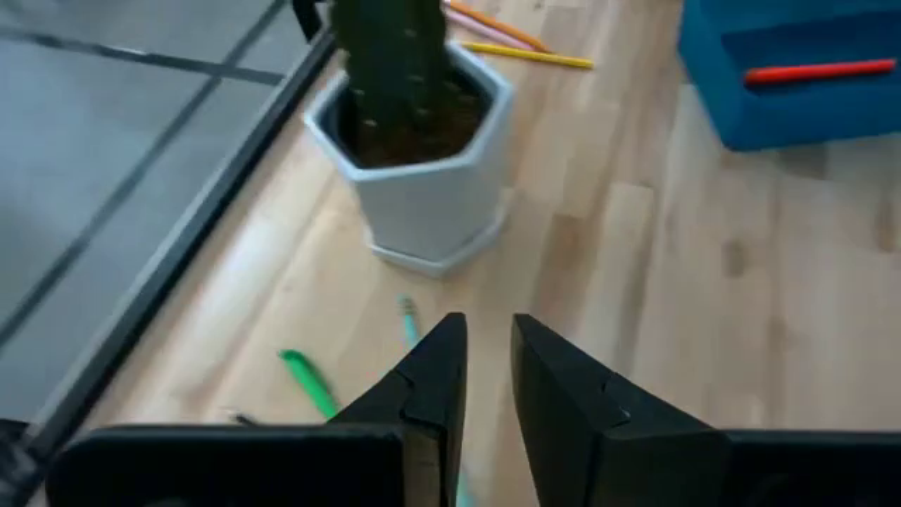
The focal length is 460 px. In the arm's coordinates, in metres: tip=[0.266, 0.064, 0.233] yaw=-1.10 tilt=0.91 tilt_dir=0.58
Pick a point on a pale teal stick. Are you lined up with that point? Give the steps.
Pale teal stick: at (404, 309)
Spot straight below the gripper: (522, 469)
Offset right in the image ≈ -0.089 m
Offset up in the image ≈ 0.126 m
Image right, in the arm's axes = (cos(yaw), sin(yaw)) = (cos(-1.10), sin(-1.10)) = (0.454, -0.891)
Image up, in the arm's axes = (-sin(yaw), cos(yaw)) = (0.891, 0.454)
Move = offset right × image right + offset up × image up = -0.089 × (0.454, -0.891) + 0.126 × (0.891, 0.454) = (0.072, 0.137) m
Goal = tip + move = (0.266, 0.064) + (0.072, 0.137) = (0.338, 0.201) m
Distance to move = √(0.072² + 0.137²) = 0.155 m
Lined up (within 0.02 m)? 0.155 ≥ 0.02, so no
